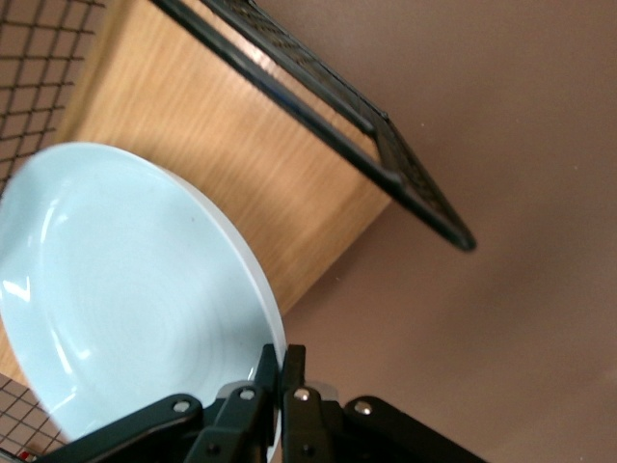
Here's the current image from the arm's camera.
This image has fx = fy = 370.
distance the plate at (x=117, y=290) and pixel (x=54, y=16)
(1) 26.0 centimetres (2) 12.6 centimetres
(2) 12.6 centimetres
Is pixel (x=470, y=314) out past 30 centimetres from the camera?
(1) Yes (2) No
(1) Yes
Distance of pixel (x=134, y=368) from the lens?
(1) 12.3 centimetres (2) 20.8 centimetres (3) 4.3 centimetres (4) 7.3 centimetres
(2) 20.8 centimetres
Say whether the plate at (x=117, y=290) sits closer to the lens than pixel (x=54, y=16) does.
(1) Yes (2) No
(2) No
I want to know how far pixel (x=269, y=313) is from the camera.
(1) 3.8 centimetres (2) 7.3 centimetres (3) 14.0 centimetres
(3) 14.0 centimetres
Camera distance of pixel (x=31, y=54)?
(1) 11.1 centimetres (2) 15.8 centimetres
(2) 15.8 centimetres
